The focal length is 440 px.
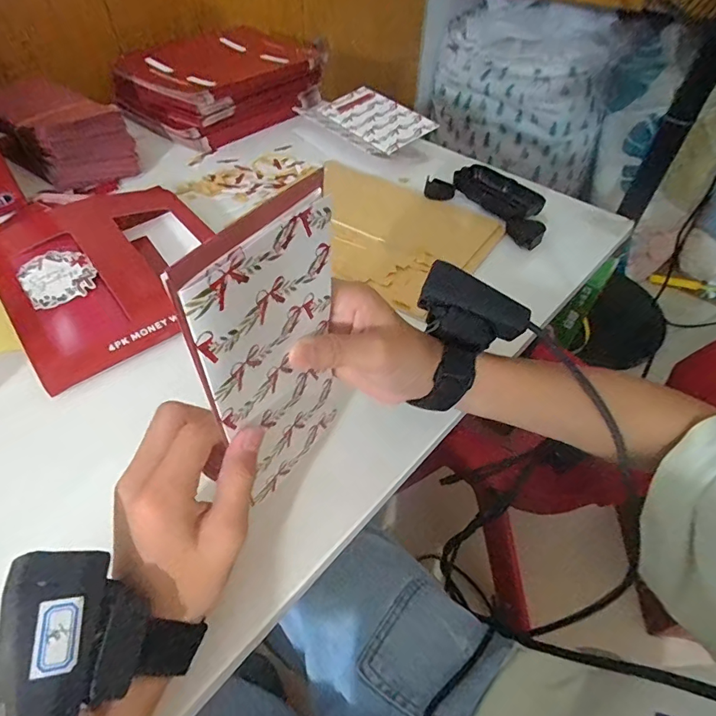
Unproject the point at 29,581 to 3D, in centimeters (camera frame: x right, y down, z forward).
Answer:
(-12.4, 8.5, 16.9)

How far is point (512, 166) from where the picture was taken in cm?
130.7

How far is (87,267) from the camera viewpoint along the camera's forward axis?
0.407m

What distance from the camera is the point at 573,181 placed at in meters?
1.286

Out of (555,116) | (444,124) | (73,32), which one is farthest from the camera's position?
(444,124)

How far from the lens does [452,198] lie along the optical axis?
1.840ft

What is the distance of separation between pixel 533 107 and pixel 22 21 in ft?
3.658

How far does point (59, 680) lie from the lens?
0.159 m

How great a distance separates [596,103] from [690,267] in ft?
1.938

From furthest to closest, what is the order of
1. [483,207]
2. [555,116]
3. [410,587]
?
1. [555,116]
2. [483,207]
3. [410,587]

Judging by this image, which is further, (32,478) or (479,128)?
(479,128)

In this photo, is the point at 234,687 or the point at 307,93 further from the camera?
the point at 307,93

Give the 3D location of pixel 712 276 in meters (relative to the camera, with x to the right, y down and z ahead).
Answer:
(1.070, -0.247, 1.342)

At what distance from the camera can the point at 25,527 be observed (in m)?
0.290

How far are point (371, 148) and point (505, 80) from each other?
852 millimetres

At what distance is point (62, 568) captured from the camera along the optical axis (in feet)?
0.581

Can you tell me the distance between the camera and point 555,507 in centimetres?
59.7

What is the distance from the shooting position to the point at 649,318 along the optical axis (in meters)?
1.164

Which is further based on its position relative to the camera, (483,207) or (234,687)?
(483,207)

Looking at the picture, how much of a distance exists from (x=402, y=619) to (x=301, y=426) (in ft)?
0.649

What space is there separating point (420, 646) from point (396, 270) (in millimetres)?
331

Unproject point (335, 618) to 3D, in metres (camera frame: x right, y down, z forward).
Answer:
(-0.018, 0.207, 0.353)

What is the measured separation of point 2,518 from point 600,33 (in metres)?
1.386
